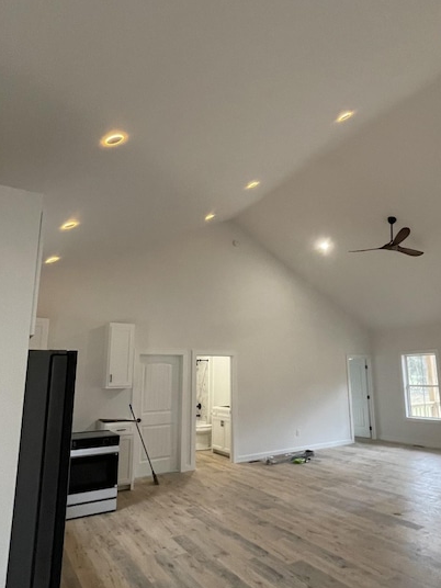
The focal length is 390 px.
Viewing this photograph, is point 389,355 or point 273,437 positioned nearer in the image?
point 273,437

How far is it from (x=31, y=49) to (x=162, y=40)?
1.82 ft

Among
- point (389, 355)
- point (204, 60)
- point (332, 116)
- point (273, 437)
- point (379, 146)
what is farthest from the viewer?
point (389, 355)

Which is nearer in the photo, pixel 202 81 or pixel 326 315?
pixel 202 81

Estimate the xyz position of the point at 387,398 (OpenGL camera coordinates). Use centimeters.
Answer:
(374, -234, -821)

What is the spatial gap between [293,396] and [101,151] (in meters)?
5.98

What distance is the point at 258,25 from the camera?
1.95 m

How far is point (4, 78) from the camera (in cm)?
175

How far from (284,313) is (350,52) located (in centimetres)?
557

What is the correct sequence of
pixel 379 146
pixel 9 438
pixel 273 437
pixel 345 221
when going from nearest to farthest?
pixel 9 438 → pixel 379 146 → pixel 345 221 → pixel 273 437

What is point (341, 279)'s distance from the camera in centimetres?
745

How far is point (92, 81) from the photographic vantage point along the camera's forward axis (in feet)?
6.41

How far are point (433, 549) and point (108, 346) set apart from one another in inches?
171

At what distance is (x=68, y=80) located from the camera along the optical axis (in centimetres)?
189

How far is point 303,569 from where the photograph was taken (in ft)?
9.20

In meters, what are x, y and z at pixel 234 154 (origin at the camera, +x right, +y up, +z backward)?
(0.14, 1.18, -3.35)

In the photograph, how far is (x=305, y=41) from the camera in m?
2.17

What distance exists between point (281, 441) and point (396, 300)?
3.51 metres

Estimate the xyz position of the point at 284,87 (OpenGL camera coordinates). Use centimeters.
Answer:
(44, 136, -258)

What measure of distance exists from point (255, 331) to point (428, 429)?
160 inches

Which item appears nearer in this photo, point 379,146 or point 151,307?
point 379,146

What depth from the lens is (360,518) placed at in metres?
3.75

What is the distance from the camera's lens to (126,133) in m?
2.47
